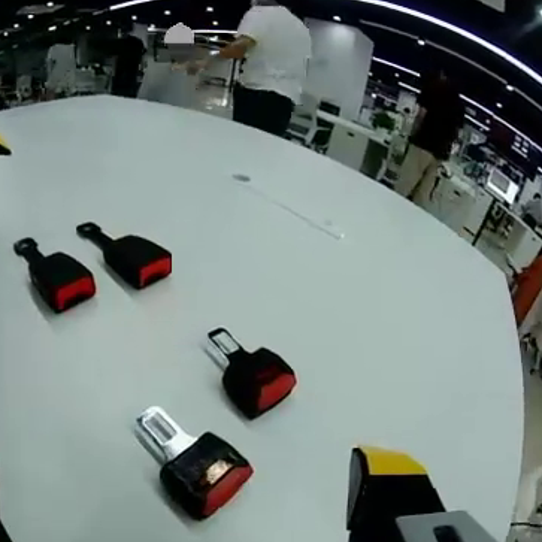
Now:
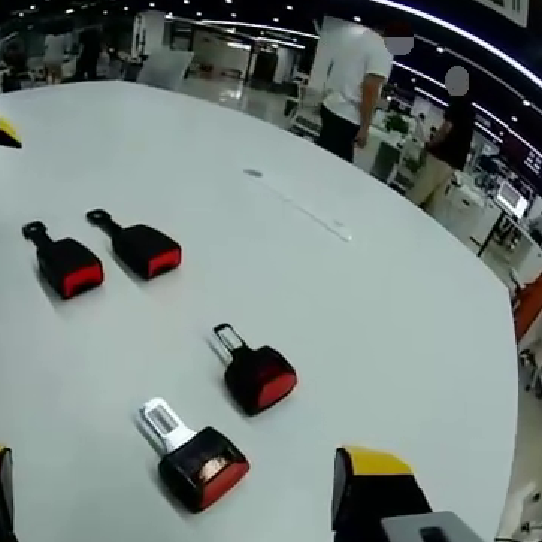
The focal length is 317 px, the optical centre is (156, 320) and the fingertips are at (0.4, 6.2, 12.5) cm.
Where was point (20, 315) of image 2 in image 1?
[13, 330]
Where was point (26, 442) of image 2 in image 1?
[22, 453]
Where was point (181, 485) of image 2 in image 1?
[183, 493]
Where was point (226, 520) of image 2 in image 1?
[231, 525]
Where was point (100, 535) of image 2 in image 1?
out of view
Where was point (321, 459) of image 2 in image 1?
[327, 459]
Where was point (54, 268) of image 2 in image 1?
[46, 282]
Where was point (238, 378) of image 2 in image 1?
[235, 382]
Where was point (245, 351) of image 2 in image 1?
[241, 354]
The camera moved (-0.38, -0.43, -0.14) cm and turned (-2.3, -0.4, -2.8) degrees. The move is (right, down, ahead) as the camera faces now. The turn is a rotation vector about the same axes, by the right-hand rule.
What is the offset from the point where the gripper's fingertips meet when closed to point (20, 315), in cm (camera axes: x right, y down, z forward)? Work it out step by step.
In image 1: (13, 330)
Lens distortion: small
Corrected for the turn = (13, 330) rotated by (2.3, 0.4, 2.8) degrees = (16, 310)
Disparity in y = 310 − 315 = -5 px, too small to triangulate
Depth ≈ 29.8 cm
Right of the camera ≈ -13.7 cm
Down from the camera ≈ -0.5 cm
From the fingertips = (right, down, depth) − fingertips = (-13.7, -0.5, 29.8) − (0.4, 6.2, 12.5) = (-14.1, -6.7, 17.3) cm
Is that point where the fingertips would close? no
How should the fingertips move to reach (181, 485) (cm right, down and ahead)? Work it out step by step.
In image 1: (183, 493)
Lens distortion: too large to triangulate
Depth ≈ 19.4 cm
Right of the camera ≈ 1.7 cm
Down from the camera ≈ 11.2 cm
From the fingertips = (right, down, depth) − fingertips = (1.7, 11.2, 19.4) − (0.4, 6.2, 12.5) = (1.3, 5.0, 6.9) cm
Is that point where the fingertips would close? no
